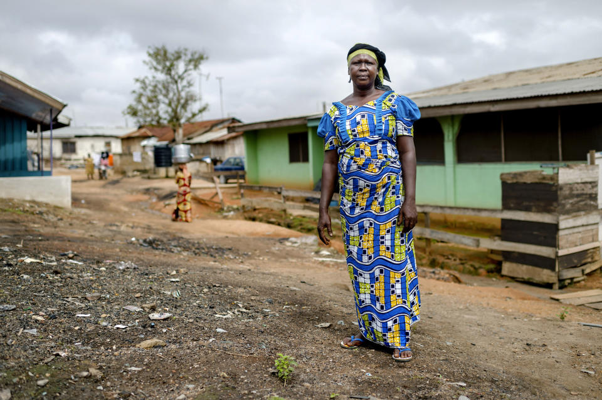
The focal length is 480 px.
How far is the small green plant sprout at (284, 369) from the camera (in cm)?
283.4
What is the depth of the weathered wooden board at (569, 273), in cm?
720.7
